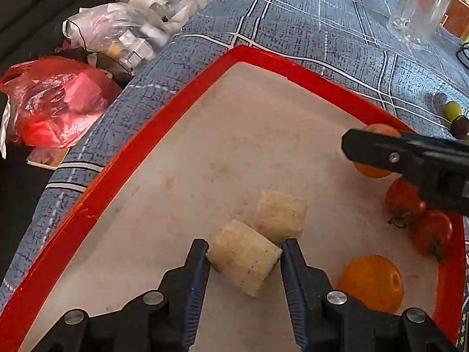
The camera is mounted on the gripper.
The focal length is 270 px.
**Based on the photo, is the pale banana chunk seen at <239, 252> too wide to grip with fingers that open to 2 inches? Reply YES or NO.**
NO

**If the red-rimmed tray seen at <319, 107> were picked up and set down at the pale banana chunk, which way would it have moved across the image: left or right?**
left

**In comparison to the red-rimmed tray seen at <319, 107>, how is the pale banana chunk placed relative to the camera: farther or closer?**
closer

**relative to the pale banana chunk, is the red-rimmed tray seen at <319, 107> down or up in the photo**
up

